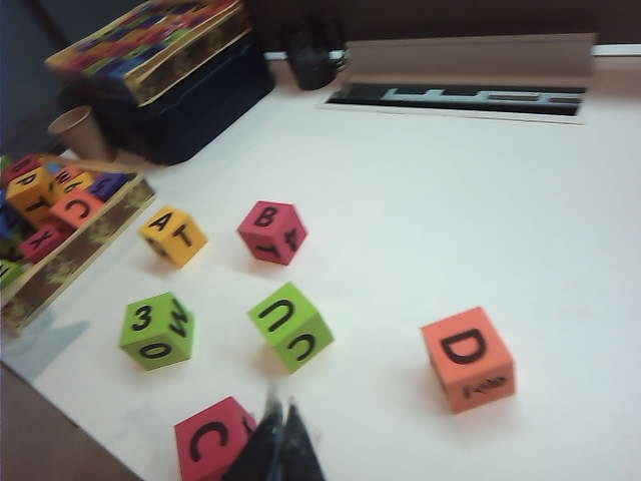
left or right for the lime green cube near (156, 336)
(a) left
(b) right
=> a
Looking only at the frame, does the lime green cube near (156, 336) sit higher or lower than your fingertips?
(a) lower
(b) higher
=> b
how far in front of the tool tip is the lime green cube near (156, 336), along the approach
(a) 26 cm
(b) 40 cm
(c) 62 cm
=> a
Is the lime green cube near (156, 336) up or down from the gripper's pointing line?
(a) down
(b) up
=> a
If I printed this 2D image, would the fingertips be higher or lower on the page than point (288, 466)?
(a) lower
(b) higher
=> b
